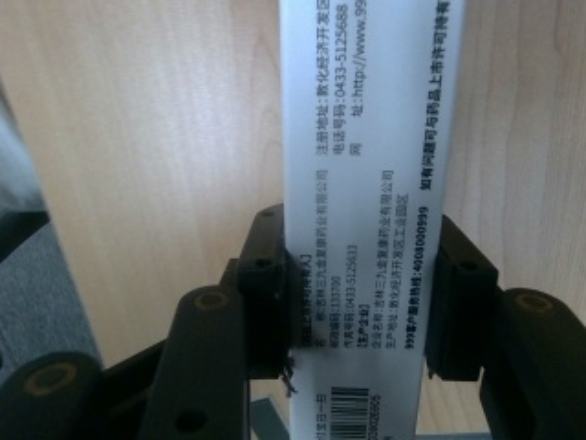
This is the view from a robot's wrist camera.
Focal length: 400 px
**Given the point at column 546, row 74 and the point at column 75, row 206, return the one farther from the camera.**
The point at column 75, row 206

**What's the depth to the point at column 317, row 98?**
6.9 cm

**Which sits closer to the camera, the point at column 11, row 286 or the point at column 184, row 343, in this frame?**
The point at column 184, row 343

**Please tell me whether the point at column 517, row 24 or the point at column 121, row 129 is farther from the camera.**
The point at column 121, row 129

